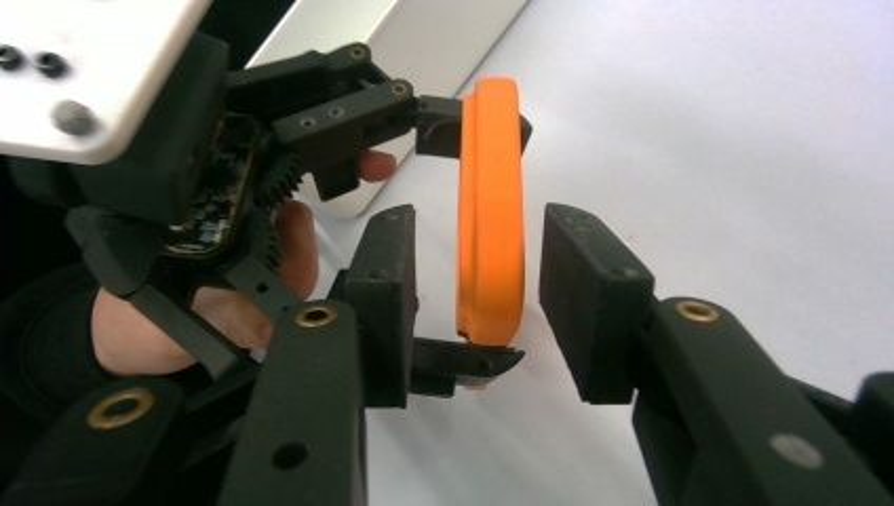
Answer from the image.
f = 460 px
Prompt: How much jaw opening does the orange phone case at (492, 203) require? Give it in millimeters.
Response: 16 millimeters wide.

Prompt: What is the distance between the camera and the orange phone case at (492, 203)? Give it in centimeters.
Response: 11.4 centimeters or so.

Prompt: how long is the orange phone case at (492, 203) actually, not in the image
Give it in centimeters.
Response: 7.4 centimeters.

